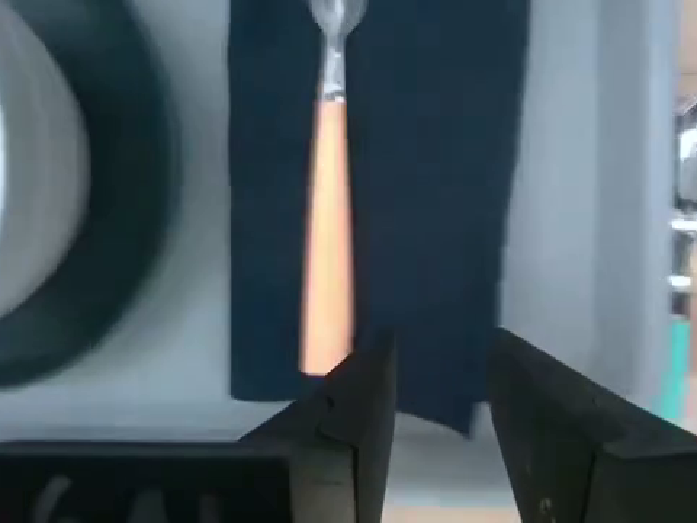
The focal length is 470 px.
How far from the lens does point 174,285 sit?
0.225m

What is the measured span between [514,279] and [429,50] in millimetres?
98

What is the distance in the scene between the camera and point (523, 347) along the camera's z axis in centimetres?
8.9

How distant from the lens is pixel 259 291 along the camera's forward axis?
0.208 meters

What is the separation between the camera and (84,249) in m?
0.213

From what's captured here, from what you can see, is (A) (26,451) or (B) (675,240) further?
(B) (675,240)

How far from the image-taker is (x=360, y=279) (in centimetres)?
19.6

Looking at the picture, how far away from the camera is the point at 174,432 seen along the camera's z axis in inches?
8.99

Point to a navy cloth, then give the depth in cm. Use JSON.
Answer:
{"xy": [423, 175], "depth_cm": 18.8}

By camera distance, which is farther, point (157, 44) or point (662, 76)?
point (157, 44)

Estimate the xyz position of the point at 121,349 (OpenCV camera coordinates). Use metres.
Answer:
(-0.108, 0.042, 0.236)

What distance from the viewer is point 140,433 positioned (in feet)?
0.750

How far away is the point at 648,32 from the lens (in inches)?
6.17

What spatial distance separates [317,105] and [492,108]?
0.071 meters

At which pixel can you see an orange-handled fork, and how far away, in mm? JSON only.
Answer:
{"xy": [324, 218], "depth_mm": 194}

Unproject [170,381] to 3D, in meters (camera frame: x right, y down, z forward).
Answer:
(-0.084, 0.057, 0.232)

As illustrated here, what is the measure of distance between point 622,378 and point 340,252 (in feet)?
0.400

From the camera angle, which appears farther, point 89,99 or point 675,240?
point 89,99

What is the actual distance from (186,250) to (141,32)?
0.311 ft
